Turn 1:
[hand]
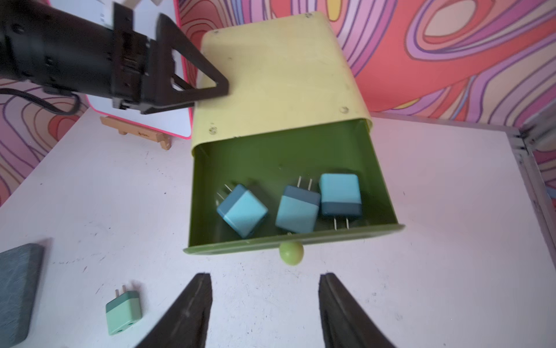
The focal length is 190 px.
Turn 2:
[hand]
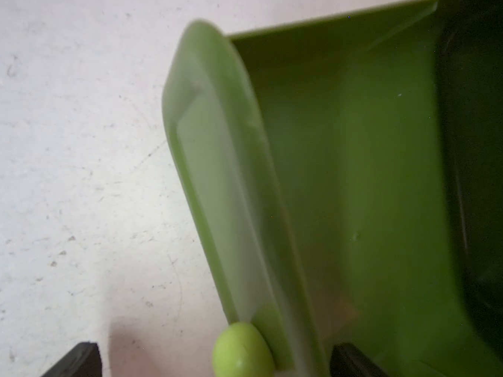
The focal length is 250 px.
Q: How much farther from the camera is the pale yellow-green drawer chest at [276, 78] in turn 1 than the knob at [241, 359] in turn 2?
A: 0.144 m.
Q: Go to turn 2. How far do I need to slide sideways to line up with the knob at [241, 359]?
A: 0.006 m right.
